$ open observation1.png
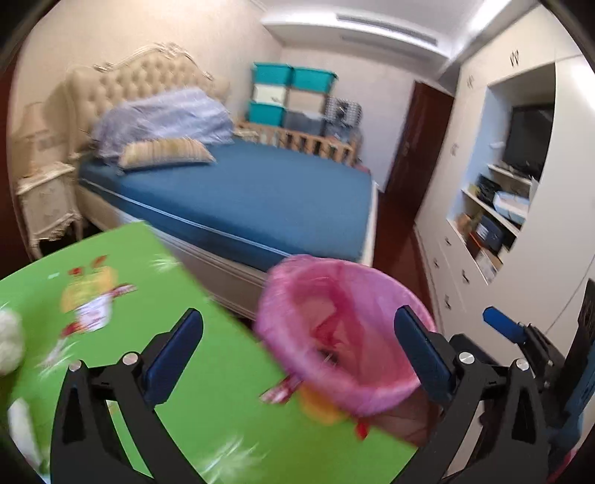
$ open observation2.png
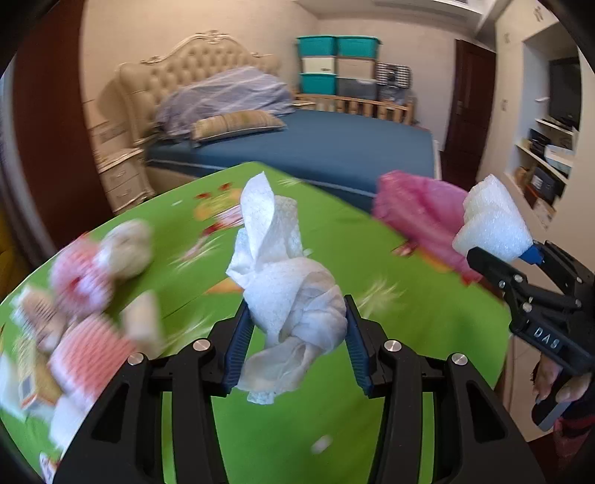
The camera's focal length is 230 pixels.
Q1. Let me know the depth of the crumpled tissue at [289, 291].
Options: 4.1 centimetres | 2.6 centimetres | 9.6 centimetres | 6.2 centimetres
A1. 9.6 centimetres

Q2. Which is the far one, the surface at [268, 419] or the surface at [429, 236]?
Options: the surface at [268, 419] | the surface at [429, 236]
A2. the surface at [429, 236]

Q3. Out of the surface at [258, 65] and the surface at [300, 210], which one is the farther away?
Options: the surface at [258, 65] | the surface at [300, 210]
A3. the surface at [258, 65]

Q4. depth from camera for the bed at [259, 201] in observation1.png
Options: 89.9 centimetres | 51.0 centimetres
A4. 89.9 centimetres

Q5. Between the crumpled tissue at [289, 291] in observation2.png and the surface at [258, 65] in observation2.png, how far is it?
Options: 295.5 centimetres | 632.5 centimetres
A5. 295.5 centimetres

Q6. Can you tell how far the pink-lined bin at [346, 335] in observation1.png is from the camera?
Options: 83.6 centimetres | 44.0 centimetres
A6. 44.0 centimetres

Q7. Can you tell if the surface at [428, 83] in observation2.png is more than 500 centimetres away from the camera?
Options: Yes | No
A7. No

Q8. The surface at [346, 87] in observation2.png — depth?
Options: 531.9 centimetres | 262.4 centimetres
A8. 262.4 centimetres

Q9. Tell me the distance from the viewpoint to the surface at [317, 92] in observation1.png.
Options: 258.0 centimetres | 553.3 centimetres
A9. 258.0 centimetres

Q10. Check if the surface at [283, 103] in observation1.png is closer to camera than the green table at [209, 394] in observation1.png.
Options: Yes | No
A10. No

